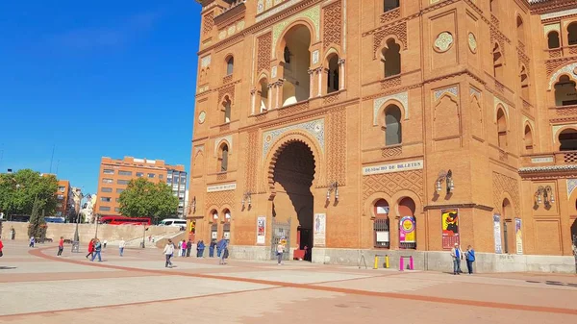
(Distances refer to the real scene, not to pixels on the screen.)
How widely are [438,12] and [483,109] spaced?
5.09 m

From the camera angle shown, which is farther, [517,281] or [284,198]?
[284,198]

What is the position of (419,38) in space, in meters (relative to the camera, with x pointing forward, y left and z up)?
(22.03, -6.37, 5.98)

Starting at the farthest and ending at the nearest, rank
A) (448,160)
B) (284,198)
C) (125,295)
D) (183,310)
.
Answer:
(284,198) > (448,160) > (125,295) > (183,310)

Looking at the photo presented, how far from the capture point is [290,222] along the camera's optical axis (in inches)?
1108

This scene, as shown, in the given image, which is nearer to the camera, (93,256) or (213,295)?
(213,295)

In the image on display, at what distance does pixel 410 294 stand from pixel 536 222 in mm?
16129

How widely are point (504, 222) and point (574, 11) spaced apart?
13662mm

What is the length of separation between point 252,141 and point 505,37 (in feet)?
51.8

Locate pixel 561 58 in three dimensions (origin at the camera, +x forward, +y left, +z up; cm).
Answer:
(2630, -1580, 602)

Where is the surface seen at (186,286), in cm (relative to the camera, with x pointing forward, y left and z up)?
(1140, 257, -314)

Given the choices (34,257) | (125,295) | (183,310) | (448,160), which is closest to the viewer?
(183,310)

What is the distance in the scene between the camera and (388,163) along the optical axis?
869 inches

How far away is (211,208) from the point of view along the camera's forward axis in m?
31.4

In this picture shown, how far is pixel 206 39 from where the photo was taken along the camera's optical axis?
116 ft

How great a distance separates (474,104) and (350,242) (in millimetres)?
8782

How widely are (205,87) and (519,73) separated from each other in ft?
69.7

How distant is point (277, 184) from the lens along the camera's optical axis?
28.2 m

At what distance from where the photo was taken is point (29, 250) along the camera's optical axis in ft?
108

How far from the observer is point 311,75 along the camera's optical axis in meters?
26.8

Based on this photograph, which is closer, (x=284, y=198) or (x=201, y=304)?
(x=201, y=304)

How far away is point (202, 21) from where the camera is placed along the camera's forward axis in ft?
119

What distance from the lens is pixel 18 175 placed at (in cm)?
7400
